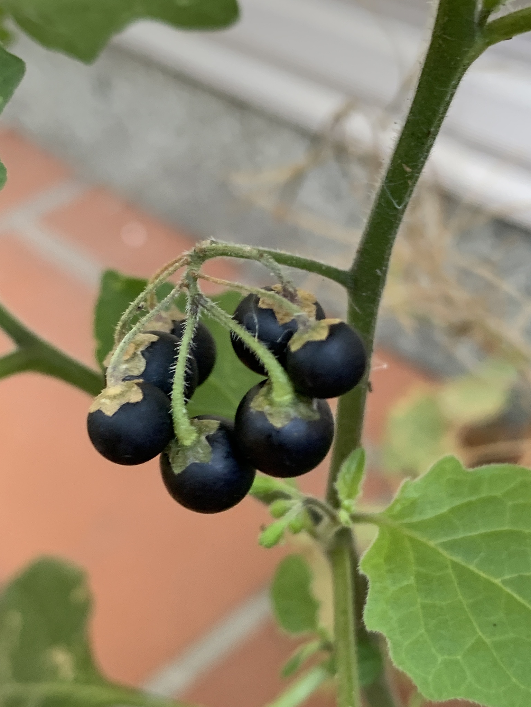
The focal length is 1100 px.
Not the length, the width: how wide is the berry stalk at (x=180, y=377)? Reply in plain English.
I'd estimate 0.1 centimeters.
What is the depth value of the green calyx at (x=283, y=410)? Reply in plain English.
It's 9.2 centimeters away.
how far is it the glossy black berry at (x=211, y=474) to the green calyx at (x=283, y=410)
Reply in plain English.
I get 0.8 centimeters.
